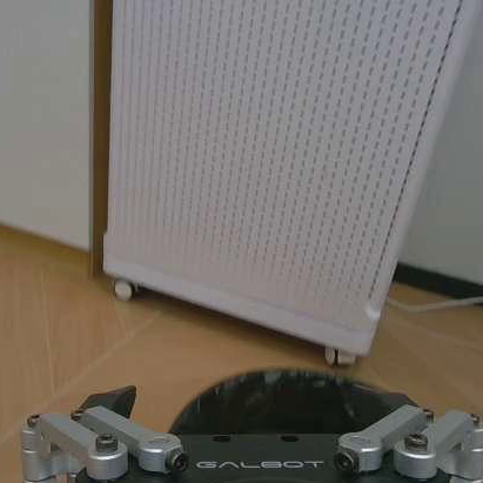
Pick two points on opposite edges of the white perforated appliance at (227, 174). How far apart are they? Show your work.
Actual size ≈ 54.9 cm
Endpoints: (110, 170), (421, 181)
Apparent size = sqrt((421 - 110)^2 + (181 - 170)^2) = 311 px
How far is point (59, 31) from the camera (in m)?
0.83
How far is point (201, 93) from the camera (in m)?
0.76
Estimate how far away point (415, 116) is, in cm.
64.7
